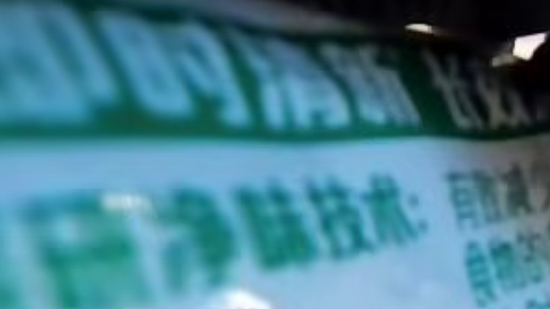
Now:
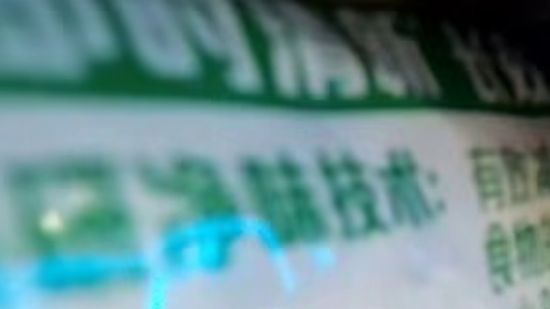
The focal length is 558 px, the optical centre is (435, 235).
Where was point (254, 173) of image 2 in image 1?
moved
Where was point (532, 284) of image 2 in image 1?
moved
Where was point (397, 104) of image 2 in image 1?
moved
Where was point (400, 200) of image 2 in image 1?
moved
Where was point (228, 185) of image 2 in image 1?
moved
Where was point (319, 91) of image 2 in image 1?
moved
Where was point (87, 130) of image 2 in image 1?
moved
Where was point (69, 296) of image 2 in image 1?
moved
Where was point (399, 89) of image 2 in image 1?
moved
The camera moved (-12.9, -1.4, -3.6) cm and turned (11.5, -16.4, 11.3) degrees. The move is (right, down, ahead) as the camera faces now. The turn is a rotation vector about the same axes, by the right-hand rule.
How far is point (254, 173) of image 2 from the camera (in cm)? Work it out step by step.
Match in image 1: it moved, so can't triangulate
Estimated depth ~ 4.8 cm
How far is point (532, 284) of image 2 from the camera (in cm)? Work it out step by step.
Match in image 1: it moved, so can't triangulate
Estimated depth ~ 7.0 cm
